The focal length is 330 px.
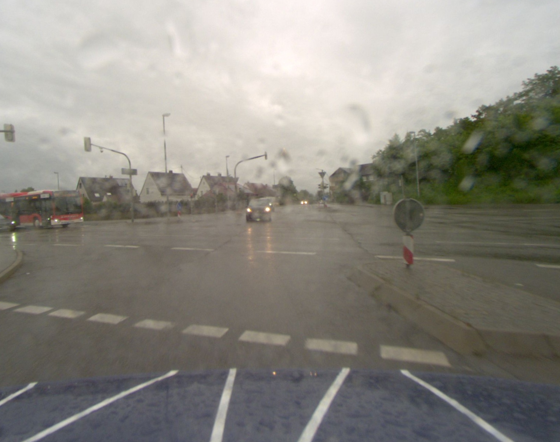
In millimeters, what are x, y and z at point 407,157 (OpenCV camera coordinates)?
(15049, -7810, 42921)

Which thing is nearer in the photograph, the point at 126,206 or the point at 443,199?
the point at 443,199

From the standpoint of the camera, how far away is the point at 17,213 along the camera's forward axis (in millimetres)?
26268

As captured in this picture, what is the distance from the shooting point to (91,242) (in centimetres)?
1384

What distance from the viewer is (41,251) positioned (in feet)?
37.1

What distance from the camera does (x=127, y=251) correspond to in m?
10.6

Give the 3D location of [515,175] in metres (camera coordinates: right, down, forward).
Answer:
(20.84, -4.19, 33.37)

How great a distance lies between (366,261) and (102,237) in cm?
1271

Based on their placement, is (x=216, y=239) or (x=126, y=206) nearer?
(x=216, y=239)

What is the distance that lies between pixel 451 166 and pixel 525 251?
3158 centimetres

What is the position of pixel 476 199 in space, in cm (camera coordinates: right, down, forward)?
(1735, -202, 3306)

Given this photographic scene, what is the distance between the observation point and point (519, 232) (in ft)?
44.8

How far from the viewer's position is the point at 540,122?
1326 inches

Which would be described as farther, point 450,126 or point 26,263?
point 450,126

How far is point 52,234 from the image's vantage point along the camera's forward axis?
1855 cm

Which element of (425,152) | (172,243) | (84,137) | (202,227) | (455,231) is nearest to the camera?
(172,243)

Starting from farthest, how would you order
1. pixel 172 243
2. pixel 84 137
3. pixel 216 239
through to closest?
1. pixel 84 137
2. pixel 216 239
3. pixel 172 243

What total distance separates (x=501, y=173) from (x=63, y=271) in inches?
1505

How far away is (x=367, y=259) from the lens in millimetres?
8706

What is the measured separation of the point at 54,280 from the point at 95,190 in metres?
76.9

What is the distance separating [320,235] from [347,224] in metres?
4.88

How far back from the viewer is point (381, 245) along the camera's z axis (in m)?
11.3

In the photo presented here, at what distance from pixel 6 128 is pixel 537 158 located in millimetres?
42363
